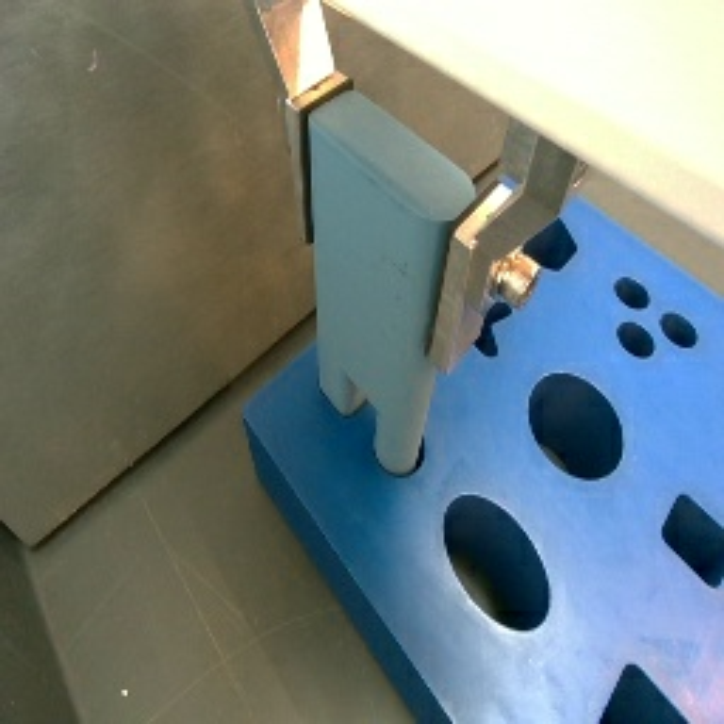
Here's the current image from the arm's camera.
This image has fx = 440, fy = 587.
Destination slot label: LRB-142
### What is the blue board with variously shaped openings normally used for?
Receiving pieces of matching shapes

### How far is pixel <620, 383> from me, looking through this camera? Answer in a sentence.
It's roughly 21.8cm from the lens.

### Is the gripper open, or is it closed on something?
Closed on an object

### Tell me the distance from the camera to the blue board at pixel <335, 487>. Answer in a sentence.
It's 19.0cm away.

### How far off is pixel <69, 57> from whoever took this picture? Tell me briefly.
Maybe 20.7cm.

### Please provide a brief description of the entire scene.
Two metallic gripper fingers hold a grey-blue piece with two prongs at its lower end above a blue board. The board contains openings of various shapes, including round and angular ones. It rests on a dull, scratched surface beside a large, plain, greyish-brown panel.

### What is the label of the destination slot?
LRB-142

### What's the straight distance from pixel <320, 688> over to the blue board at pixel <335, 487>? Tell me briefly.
Around 7.1cm.

